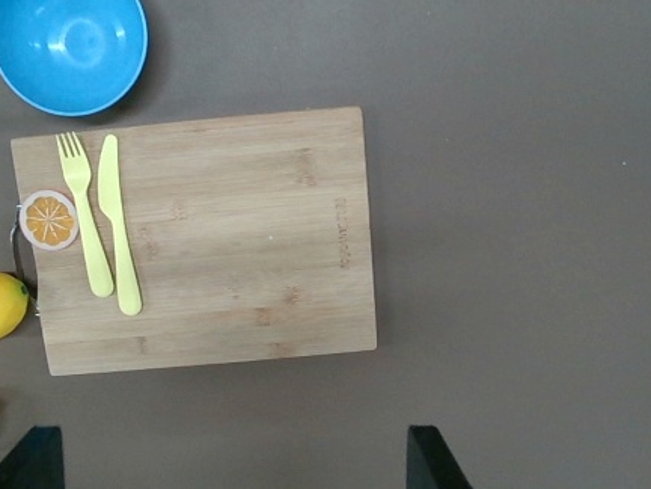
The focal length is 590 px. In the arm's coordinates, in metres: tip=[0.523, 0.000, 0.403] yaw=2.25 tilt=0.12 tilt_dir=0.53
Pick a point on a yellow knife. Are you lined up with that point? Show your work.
Yellow knife: pixel (109, 172)
Spot straight below the gripper: (269, 198)
Gap right in the image: about -0.149 m
Gap up in the image: about 0.028 m
Image right, in the arm's axes = (cos(yaw), sin(yaw)) = (cos(2.25), sin(2.25)) = (-0.628, 0.778)
Image up, in the arm's axes = (-sin(yaw), cos(yaw)) = (-0.778, -0.628)
Move = gap right * image right + gap up * image up = -0.149 * (-0.628, 0.778) + 0.028 * (-0.778, -0.628) = (0.072, -0.134) m
New position = tip + move = (0.523, 0.000) + (0.072, -0.134) = (0.595, -0.134) m
Distance to move = sqrt(0.072^2 + (-0.134)^2) = 0.152 m
Lined up (within 0.02 m)? 0.152 >= 0.02, so no
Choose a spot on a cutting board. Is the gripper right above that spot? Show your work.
Cutting board: pixel (246, 207)
Spot straight below the gripper: (269, 198)
Gap right in the image: about -0.022 m
Gap up in the image: about -0.008 m
Image right, in the arm's axes = (cos(yaw), sin(yaw)) = (cos(2.25), sin(2.25)) = (-0.628, 0.778)
Image up, in the arm's axes = (-sin(yaw), cos(yaw)) = (-0.778, -0.628)
Move = gap right * image right + gap up * image up = -0.022 * (-0.628, 0.778) + (-0.008) * (-0.778, -0.628) = (0.020, -0.012) m
New position = tip + move = (0.523, 0.000) + (0.020, -0.012) = (0.543, -0.012) m
Distance to move = sqrt(0.020^2 + (-0.012)^2) = 0.023 m
Lined up (within 0.02 m)? 0.023 >= 0.02, so no
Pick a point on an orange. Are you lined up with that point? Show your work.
Orange: pixel (48, 215)
Spot straight below the gripper: (269, 198)
Gap right in the image: about -0.210 m
Gap up in the image: about -0.010 m
Image right, in the arm's axes = (cos(yaw), sin(yaw)) = (cos(2.25), sin(2.25)) = (-0.628, 0.778)
Image up, in the arm's axes = (-sin(yaw), cos(yaw)) = (-0.778, -0.628)
Move = gap right * image right + gap up * image up = -0.210 * (-0.628, 0.778) + (-0.010) * (-0.778, -0.628) = (0.140, -0.157) m
New position = tip + move = (0.523, 0.000) + (0.140, -0.157) = (0.663, -0.157) m
Distance to move = sqrt(0.140^2 + (-0.157)^2) = 0.210 m
Lined up (within 0.02 m)? 0.210 >= 0.02, so no
